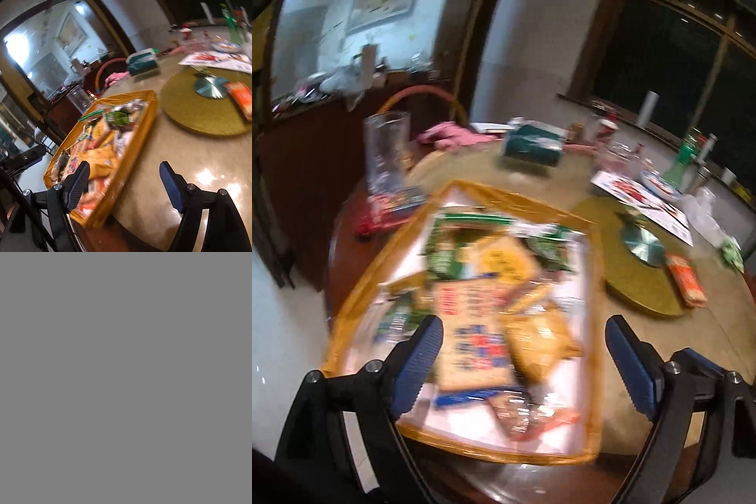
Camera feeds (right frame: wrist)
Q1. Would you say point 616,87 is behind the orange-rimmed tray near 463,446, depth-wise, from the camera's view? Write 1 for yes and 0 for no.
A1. 1

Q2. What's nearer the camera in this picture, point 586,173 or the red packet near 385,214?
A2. the red packet near 385,214

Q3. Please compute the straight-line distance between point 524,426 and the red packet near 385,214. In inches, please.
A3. 12.8 in

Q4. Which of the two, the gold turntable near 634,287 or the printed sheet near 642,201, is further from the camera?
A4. the printed sheet

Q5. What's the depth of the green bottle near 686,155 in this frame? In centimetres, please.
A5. 67.3 cm

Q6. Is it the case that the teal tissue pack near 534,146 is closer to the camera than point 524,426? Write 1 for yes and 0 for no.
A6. 0

